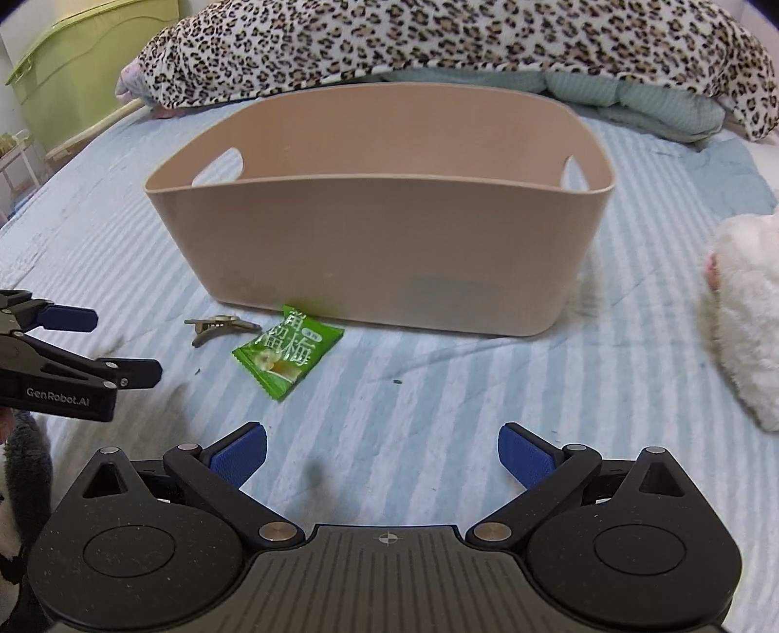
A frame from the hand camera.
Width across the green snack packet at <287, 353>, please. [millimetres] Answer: 37 millimetres.
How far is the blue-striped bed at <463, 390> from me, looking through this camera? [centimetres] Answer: 20.9 centimetres.
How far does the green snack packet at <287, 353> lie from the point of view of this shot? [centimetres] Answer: 22.3 centimetres.
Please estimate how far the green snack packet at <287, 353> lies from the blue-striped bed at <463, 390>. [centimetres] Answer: 11.0 centimetres.
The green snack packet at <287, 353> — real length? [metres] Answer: 0.054 metres.
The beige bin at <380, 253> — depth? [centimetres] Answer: 18.4 centimetres.
